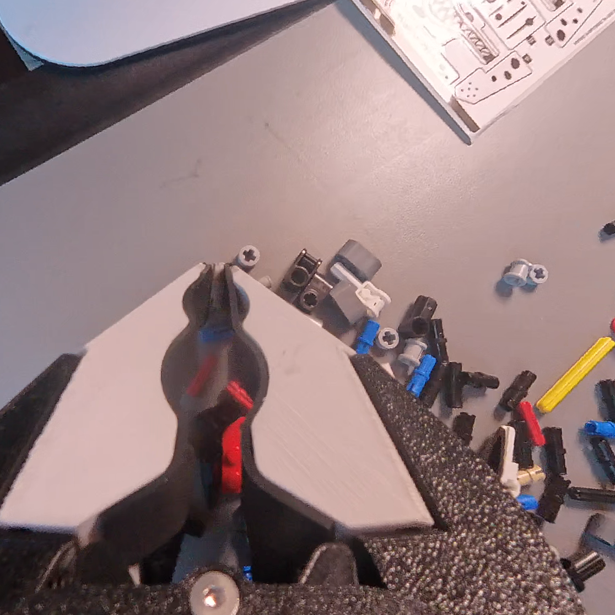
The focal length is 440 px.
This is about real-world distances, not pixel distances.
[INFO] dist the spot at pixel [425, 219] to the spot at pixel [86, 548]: 6 inches
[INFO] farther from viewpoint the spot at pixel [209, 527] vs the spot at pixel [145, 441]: the spot at pixel [209, 527]
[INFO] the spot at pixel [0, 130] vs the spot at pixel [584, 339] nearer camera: the spot at pixel [0, 130]
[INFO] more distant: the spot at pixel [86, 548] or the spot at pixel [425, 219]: the spot at pixel [425, 219]
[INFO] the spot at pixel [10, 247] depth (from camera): 5 inches
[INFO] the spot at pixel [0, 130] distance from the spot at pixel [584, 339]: 9 inches
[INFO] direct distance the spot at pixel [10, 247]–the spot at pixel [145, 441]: 4 inches
